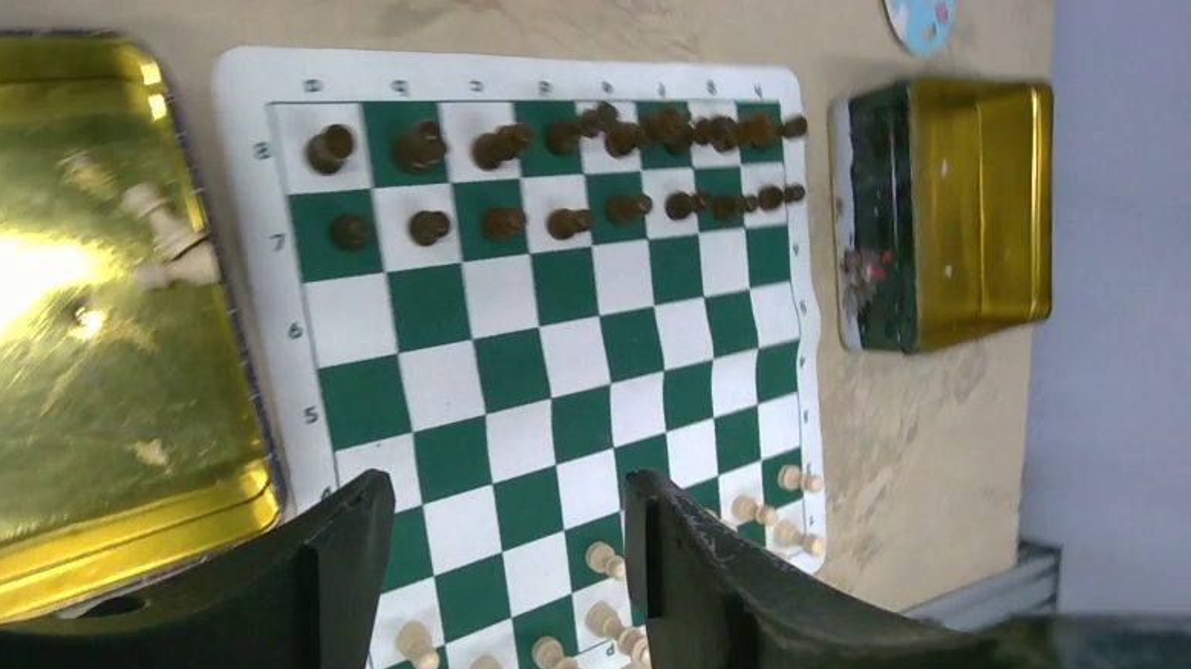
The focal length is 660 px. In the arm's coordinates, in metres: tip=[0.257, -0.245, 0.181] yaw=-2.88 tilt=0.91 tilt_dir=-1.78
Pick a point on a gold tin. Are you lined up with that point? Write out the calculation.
Gold tin: pixel (84, 470)
Going straight down, the gripper lands at: (345, 413)
Error right in the image ≈ -0.096 m
Error up in the image ≈ -0.018 m
Image right, in the arm's axes = (cos(yaw), sin(yaw)) = (cos(-2.88), sin(-2.88)) = (-0.966, -0.259)
Image up, in the arm's axes = (-sin(yaw), cos(yaw)) = (0.259, -0.966)
Move = error right * image right + error up * image up = -0.096 * (-0.966, -0.259) + (-0.018) * (0.259, -0.966) = (0.088, 0.042) m
Target = tip + move = (0.257, -0.245) + (0.088, 0.042) = (0.345, -0.203) m
Length of the move = sqrt(0.088^2 + 0.042^2) = 0.098 m
Lined up (within 0.02 m)? 0.098 >= 0.02, so no
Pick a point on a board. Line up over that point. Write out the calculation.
Board: pixel (516, 368)
Going straight down, the gripper lands at: (345, 413)
Error right in the image ≈ 0.084 m
Error up in the image ≈ 0.018 m
Image right, in the arm's axes = (cos(yaw), sin(yaw)) = (cos(-2.88), sin(-2.88)) = (-0.966, -0.259)
Image up, in the arm's axes = (-sin(yaw), cos(yaw)) = (0.259, -0.966)
Move = error right * image right + error up * image up = 0.084 * (-0.966, -0.259) + 0.018 * (0.259, -0.966) = (-0.076, -0.039) m
Target = tip + move = (0.257, -0.245) + (-0.076, -0.039) = (0.181, -0.284) m
Length of the move = sqrt((-0.076)^2 + (-0.039)^2) = 0.085 m
Lined up to begin with (within 0.02 m)? 0.085 >= 0.02, so no
